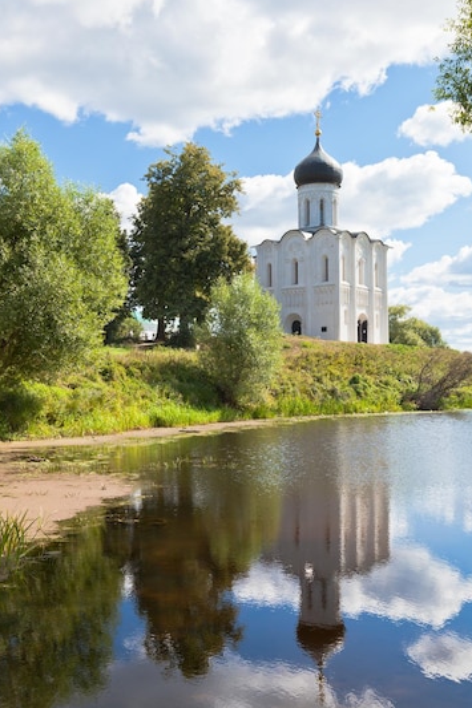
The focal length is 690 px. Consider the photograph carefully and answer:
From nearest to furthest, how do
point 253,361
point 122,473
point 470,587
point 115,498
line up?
point 470,587 < point 115,498 < point 122,473 < point 253,361

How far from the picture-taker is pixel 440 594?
7.31 metres

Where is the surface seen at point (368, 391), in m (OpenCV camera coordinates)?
(7.79, 2.18, 40.30)

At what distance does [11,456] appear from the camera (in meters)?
17.7

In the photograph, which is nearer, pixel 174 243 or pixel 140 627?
pixel 140 627

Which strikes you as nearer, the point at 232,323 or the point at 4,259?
the point at 4,259

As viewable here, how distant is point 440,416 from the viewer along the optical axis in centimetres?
3510

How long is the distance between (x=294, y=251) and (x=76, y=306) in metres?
43.0

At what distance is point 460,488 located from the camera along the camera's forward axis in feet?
45.3

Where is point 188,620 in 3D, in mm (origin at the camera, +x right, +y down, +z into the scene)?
(-451, 2523, 6549)

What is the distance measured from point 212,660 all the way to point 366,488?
8.62 meters

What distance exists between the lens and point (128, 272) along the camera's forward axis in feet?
152

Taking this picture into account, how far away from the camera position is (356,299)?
59875 mm

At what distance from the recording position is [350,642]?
606cm

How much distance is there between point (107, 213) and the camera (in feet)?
69.7

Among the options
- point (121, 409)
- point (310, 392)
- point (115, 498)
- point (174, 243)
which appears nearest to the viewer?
point (115, 498)

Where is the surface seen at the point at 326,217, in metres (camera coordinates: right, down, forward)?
(7.99, -12.11, 60.71)

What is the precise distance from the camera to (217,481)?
14536mm

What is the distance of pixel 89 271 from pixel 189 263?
23832 mm

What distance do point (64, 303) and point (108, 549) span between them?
10.8 m

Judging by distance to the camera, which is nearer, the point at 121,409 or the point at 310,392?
the point at 121,409

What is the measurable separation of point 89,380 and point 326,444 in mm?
10400

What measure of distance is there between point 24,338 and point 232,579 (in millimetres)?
12941
